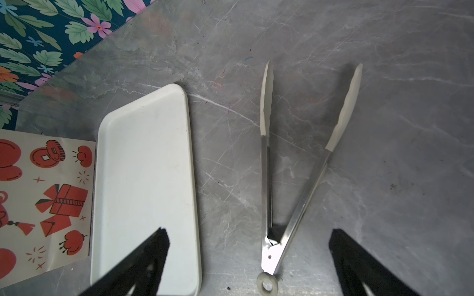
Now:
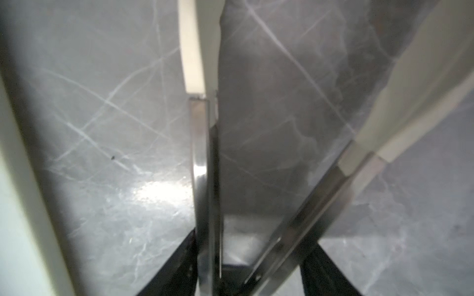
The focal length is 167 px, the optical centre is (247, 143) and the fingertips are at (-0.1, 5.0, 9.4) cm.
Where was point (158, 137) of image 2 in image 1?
[232, 171]
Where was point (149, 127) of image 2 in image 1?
[229, 168]
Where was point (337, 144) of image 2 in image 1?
[297, 156]
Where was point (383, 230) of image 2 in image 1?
[343, 196]
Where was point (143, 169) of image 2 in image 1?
[227, 184]
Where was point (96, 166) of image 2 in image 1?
[212, 187]
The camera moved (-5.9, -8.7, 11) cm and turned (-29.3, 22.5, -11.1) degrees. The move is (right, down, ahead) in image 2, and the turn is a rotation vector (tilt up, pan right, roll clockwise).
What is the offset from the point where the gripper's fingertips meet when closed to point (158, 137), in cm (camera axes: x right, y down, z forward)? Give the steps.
Match in image 1: (232, 171)
Lens distortion: small, but non-square pixels can throw off triangulation
Depth ≈ 8.3 cm
Right of the camera = (x - centre x) * depth / focal length = (158 - 247) * 8.3 / 167 = -4.4 cm
Down from the camera = (y - centre y) * depth / focal length = (137 - 143) * 8.3 / 167 = -0.3 cm
From the fingertips = (right, down, depth) - fingertips = (-4.4, -0.3, 8.3) - (-0.1, 5.0, 9.4) = (-4.3, -5.3, -1.1) cm
Between the fingers? no
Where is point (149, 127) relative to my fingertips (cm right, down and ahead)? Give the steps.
Match in image 1: (229, 168)
Lens distortion: small, but non-square pixels can throw off triangulation
Depth ≈ 8.1 cm
Right of the camera = (x - centre x) * depth / focal length = (149 - 247) * 8.1 / 167 = -4.8 cm
Down from the camera = (y - centre y) * depth / focal length = (127 - 143) * 8.1 / 167 = -0.8 cm
From the fingertips = (right, down, depth) - fingertips = (-4.8, -0.8, 8.1) - (-0.1, 5.0, 9.4) = (-4.7, -5.8, -1.3) cm
Between the fingers? no
